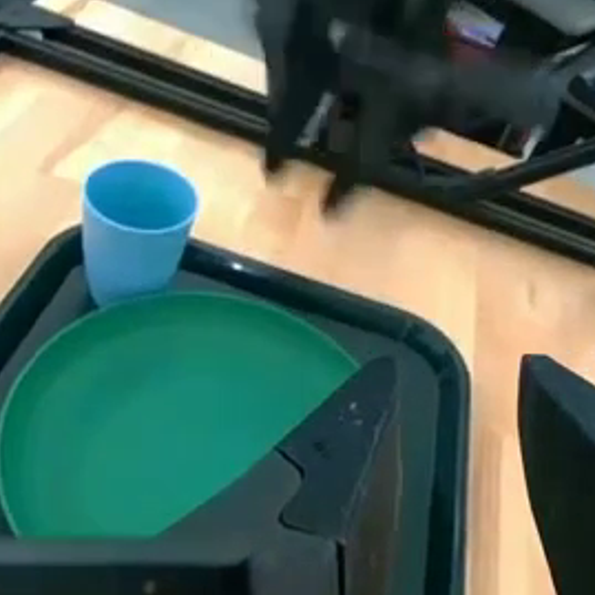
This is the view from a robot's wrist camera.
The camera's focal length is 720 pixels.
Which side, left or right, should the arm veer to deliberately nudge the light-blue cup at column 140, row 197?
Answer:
left
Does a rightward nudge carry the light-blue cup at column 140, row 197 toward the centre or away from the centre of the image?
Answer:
toward the centre
